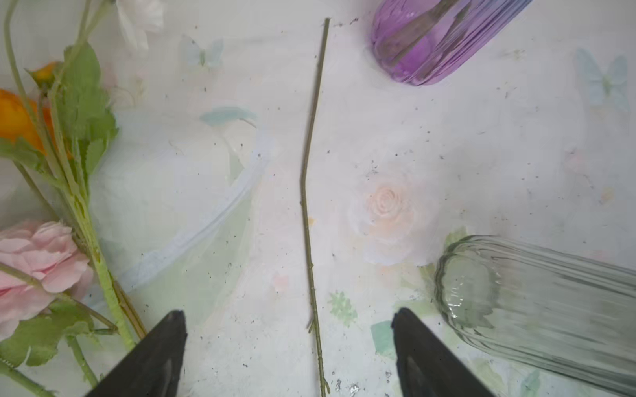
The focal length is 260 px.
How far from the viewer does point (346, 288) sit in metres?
0.273

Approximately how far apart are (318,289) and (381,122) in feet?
0.592

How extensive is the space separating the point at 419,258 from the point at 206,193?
0.228 metres

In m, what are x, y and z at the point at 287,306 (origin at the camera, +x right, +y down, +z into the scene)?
(-0.030, 0.093, 0.254)

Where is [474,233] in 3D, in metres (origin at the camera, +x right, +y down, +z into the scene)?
(0.175, 0.035, 0.326)

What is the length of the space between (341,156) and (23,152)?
26.0 cm

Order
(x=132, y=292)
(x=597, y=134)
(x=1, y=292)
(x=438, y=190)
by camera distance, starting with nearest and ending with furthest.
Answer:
(x=1, y=292) < (x=132, y=292) < (x=438, y=190) < (x=597, y=134)

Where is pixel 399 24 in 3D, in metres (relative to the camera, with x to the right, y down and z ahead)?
(0.078, -0.159, 0.254)

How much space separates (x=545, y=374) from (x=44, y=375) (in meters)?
0.484

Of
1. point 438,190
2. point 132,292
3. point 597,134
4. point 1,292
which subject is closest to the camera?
point 1,292

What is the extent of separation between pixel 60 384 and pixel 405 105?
399 mm

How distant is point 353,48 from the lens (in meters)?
0.297

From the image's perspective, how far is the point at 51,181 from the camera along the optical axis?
0.171 meters

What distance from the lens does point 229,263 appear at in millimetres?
239

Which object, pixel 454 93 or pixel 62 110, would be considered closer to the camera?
pixel 62 110

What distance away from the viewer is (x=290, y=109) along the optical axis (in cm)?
26.8

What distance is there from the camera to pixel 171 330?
0.081 m

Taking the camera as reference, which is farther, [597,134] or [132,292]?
[597,134]

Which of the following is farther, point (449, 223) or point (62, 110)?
point (449, 223)

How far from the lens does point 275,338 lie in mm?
248

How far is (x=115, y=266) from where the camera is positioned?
0.211 meters

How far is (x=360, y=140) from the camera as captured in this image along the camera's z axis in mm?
290

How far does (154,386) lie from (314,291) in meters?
0.194
